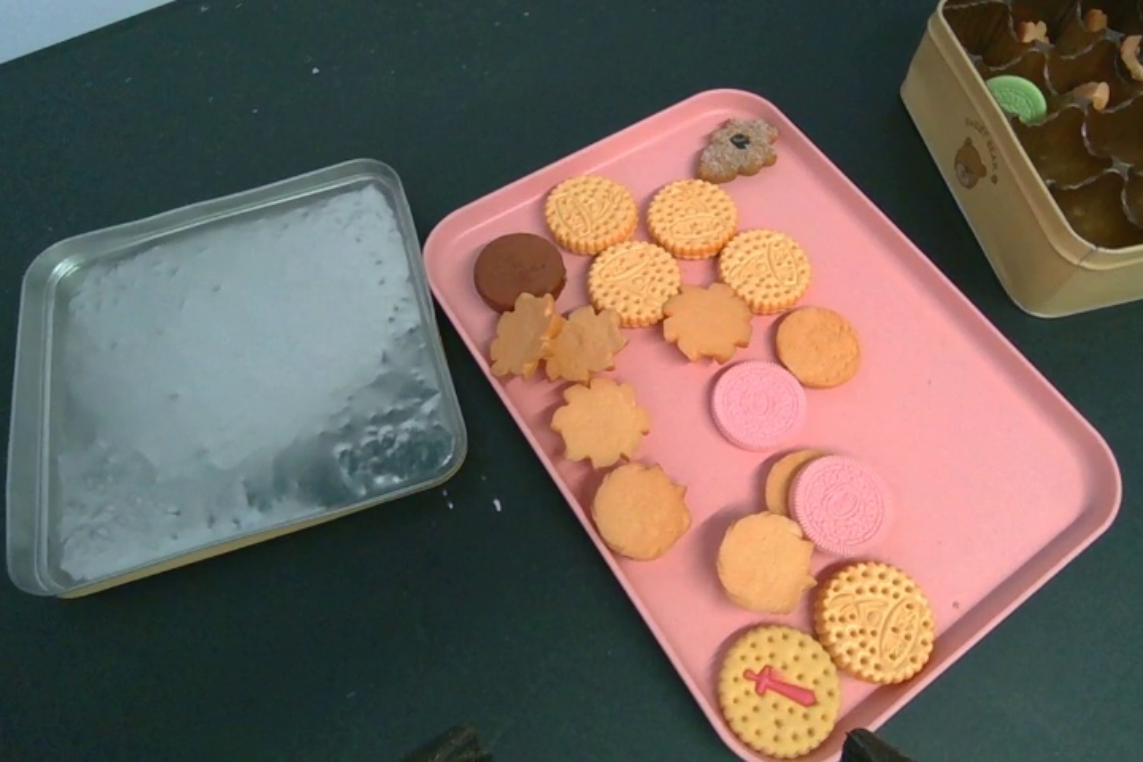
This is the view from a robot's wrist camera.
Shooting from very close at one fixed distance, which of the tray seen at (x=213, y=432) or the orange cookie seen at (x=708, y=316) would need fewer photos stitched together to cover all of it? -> The orange cookie
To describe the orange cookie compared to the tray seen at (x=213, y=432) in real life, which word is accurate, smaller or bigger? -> Smaller
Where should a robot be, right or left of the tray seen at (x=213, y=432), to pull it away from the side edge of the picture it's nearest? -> Right
